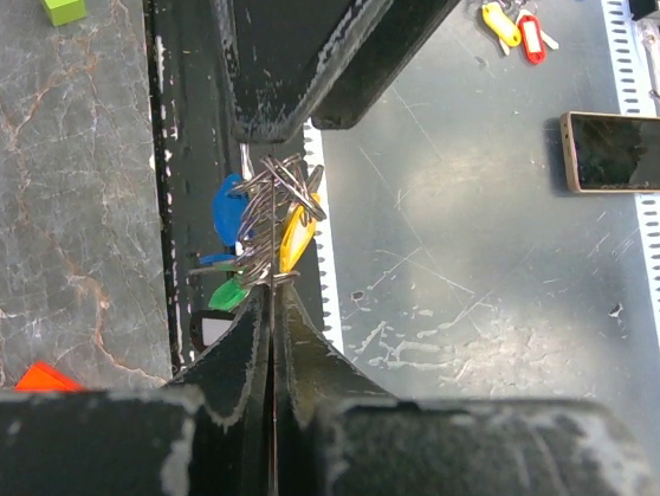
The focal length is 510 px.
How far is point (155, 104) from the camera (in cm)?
39.1
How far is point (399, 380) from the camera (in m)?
0.413
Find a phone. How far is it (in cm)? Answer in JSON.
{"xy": [631, 150], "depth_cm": 50.2}
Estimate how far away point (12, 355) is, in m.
0.337
